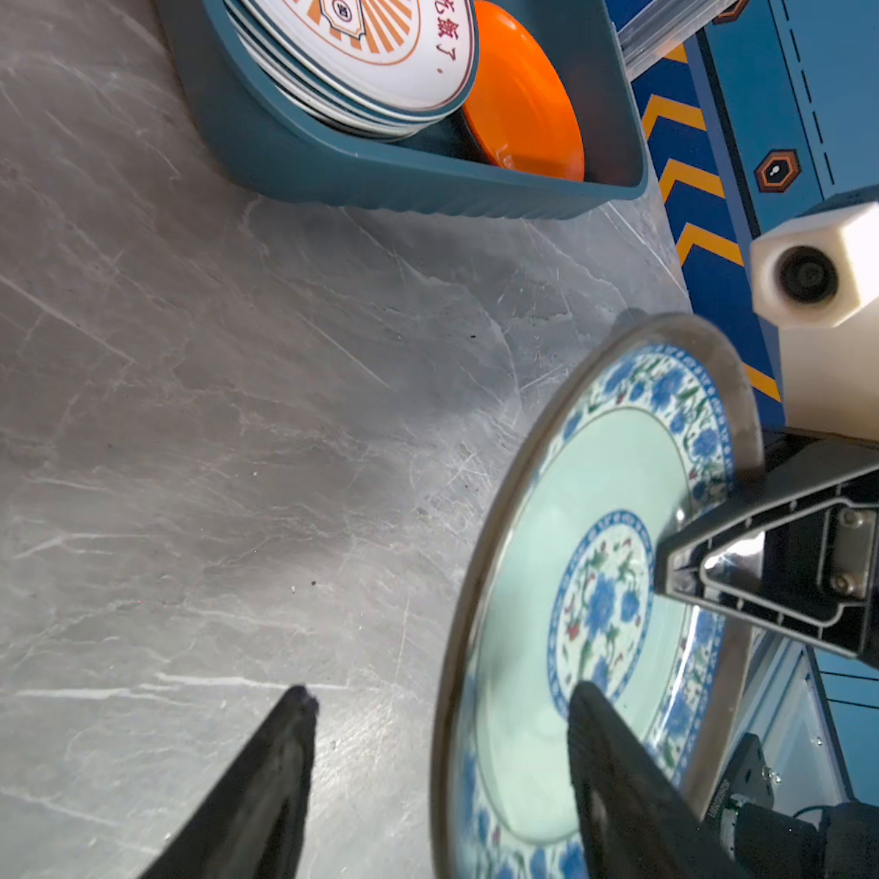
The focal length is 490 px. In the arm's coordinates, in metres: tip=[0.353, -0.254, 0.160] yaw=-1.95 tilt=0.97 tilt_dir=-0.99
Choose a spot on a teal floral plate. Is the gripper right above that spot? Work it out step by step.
Teal floral plate: at (644, 442)
Spot straight below the gripper: (438, 715)
Gap right in the image: about 0.060 m
Gap up in the image: about 0.056 m
Image right, in the arm's axes = (cos(yaw), sin(yaw)) = (cos(-1.95), sin(-1.95)) = (-0.370, -0.929)
Image up, in the arm's axes = (-sin(yaw), cos(yaw)) = (0.929, -0.370)
Move = gap right * image right + gap up * image up = 0.060 * (-0.370, -0.929) + 0.056 * (0.929, -0.370) = (0.030, -0.076) m
New position = tip + move = (0.353, -0.254) + (0.030, -0.076) = (0.383, -0.330) m
Distance to move = sqrt(0.030^2 + (-0.076)^2) = 0.082 m
Lined up (within 0.02 m)? 0.082 >= 0.02, so no
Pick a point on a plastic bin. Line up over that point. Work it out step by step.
Plastic bin: at (295, 160)
Spot straight below the gripper: (438, 715)
Gap right in the image: about -0.001 m
Gap up in the image: about 0.185 m
Image right, in the arm's axes = (cos(yaw), sin(yaw)) = (cos(-1.95), sin(-1.95)) = (-0.370, -0.929)
Image up, in the arm's axes = (-sin(yaw), cos(yaw)) = (0.929, -0.370)
Move = gap right * image right + gap up * image up = -0.001 * (-0.370, -0.929) + 0.185 * (0.929, -0.370) = (0.172, -0.068) m
New position = tip + move = (0.353, -0.254) + (0.172, -0.068) = (0.525, -0.322) m
Distance to move = sqrt(0.172^2 + (-0.068)^2) = 0.185 m
Lined up to begin with (within 0.02 m)? 0.185 >= 0.02, so no
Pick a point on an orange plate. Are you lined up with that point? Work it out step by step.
Orange plate: at (521, 117)
Spot straight below the gripper: (438, 715)
Gap right in the image: about 0.189 m
Gap up in the image: about 0.360 m
Image right, in the arm's axes = (cos(yaw), sin(yaw)) = (cos(-1.95), sin(-1.95)) = (-0.370, -0.929)
Image up, in the arm's axes = (-sin(yaw), cos(yaw)) = (0.929, -0.370)
Move = gap right * image right + gap up * image up = 0.189 * (-0.370, -0.929) + 0.360 * (0.929, -0.370) = (0.265, -0.309) m
New position = tip + move = (0.353, -0.254) + (0.265, -0.309) = (0.618, -0.563) m
Distance to move = sqrt(0.265^2 + (-0.309)^2) = 0.407 m
Lined up (within 0.02 m)? 0.407 >= 0.02, so no
